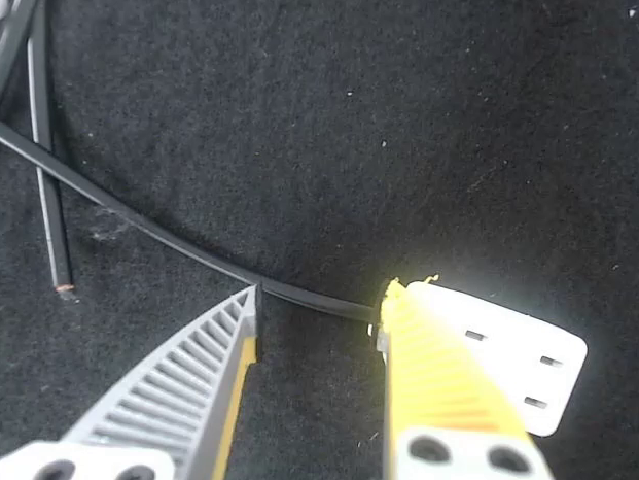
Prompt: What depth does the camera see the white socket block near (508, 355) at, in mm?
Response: 125 mm, roughly.

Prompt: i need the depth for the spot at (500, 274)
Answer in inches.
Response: Roughly 6 in.

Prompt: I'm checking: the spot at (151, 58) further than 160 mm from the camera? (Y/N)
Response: N

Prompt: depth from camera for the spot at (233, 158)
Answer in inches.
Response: I'd say 5 in.

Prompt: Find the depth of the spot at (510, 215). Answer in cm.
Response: Depth: 14 cm.

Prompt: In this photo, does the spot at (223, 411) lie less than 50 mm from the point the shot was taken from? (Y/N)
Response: N

